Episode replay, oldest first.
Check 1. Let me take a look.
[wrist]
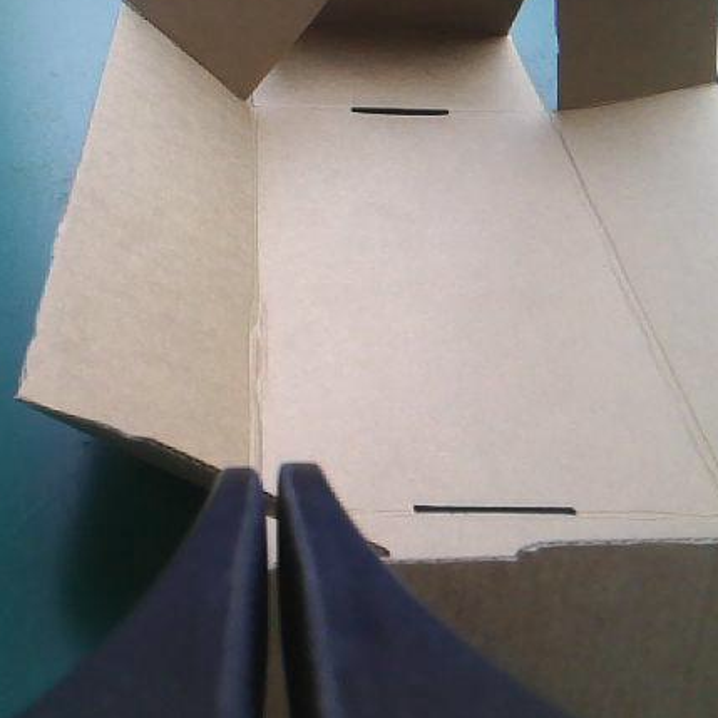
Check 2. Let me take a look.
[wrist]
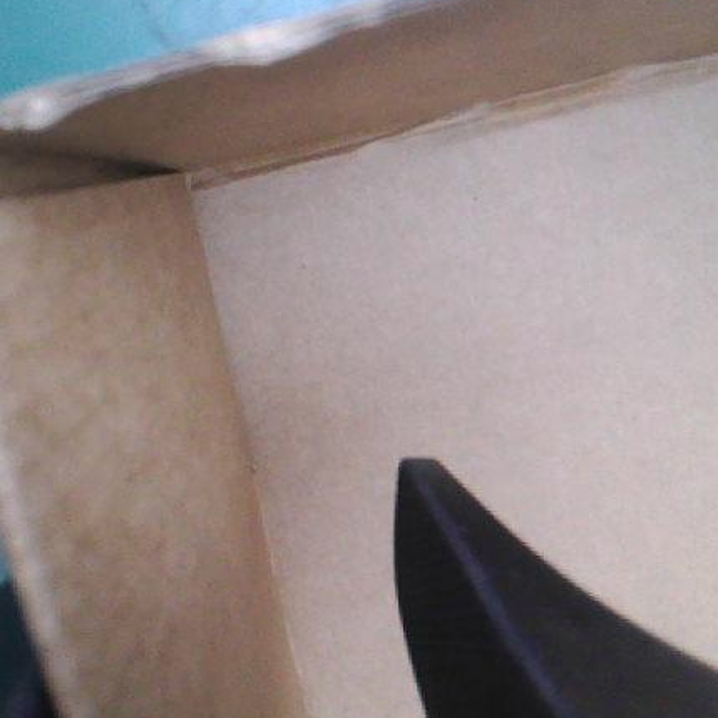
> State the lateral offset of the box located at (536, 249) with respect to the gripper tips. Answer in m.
Best guess: 0.056 metres right.
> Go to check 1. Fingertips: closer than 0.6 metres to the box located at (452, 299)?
yep
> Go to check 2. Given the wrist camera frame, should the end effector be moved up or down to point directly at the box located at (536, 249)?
Looks like up.
